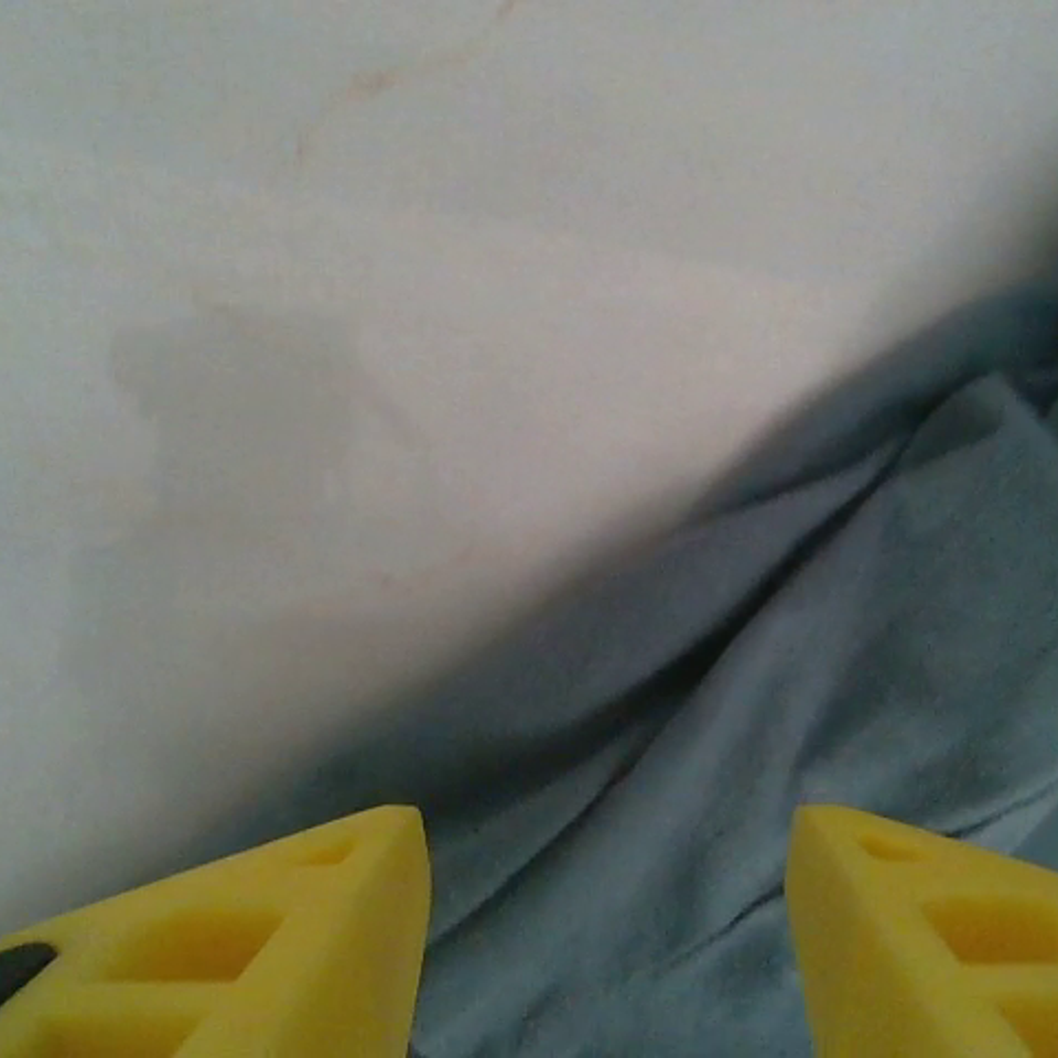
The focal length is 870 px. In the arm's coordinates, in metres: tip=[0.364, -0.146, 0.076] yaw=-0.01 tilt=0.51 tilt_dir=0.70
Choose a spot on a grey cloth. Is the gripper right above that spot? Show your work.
Grey cloth: pixel (986, 607)
Going straight down, the gripper lands at: (497, 723)
Gap right in the image ≈ 0.077 m
Gap up in the image ≈ 0.015 m
Image right, in the arm's axes = (cos(yaw), sin(yaw)) = (cos(-0.01), sin(-0.01)) = (1.000, -0.010)
Image up, in the arm's axes = (-sin(yaw), cos(yaw)) = (0.010, 1.000)
Move = gap right × image right + gap up × image up = 0.077 × (1.000, -0.010) + 0.015 × (0.010, 1.000) = (0.077, 0.014) m
New position = tip + move = (0.364, -0.146) + (0.077, 0.014) = (0.441, -0.132) m
Length of the move = √(0.077² + 0.014²) = 0.078 m
Lined up (within 0.02 m)? 0.078 ≥ 0.02, so no
